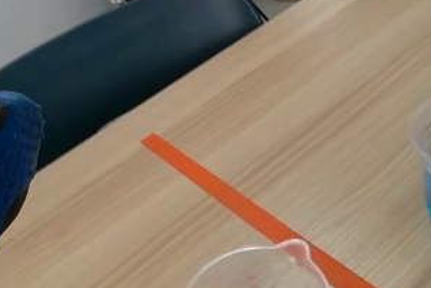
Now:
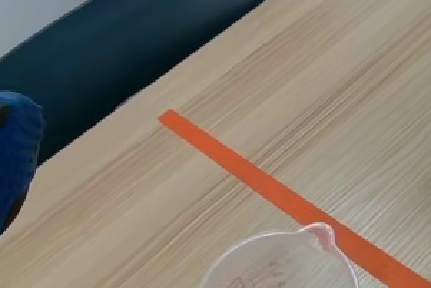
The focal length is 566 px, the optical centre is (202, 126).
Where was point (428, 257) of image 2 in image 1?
[395, 278]
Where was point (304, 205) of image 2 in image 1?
[280, 227]
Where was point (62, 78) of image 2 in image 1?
[48, 98]
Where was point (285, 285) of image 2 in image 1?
out of view
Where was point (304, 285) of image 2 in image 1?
out of view
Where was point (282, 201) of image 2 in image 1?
[259, 223]
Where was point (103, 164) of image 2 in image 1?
[86, 182]
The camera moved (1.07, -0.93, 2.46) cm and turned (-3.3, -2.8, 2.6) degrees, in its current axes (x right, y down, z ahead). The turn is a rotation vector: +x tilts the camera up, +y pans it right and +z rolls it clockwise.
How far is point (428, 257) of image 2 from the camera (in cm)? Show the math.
Match in image 1: (395, 278)
Lens distortion: small
Corrected for the turn = (395, 278) rotated by (3.3, 2.8, -2.6) degrees = (430, 236)
Parallax in y = 236 - 257 = -21 px
Pixels from centre = 236 - 126 = 110 px
Depth = (focal length * move down - pixels from centre * move ahead) / parallax = (566 * (-0.93) - 110 * 2.46) / (-21) = (-526.38 - 270.6) / (-21) = -796.98 / (-21) = 38.0 cm
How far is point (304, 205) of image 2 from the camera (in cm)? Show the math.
Match in image 1: (280, 227)
Lens distortion: small
Corrected for the turn = (280, 227) rotated by (3.3, 2.8, -2.6) degrees = (311, 190)
Parallax in y = 190 - 205 = -15 px
Pixels from centre = 190 - 126 = 64 px
Depth = (focal length * move down - pixels from centre * move ahead) / parallax = (566 * (-0.93) - 64 * 2.46) / (-15) = (-526.38 - 157.44) / (-15) = -683.82 / (-15) = 45.6 cm
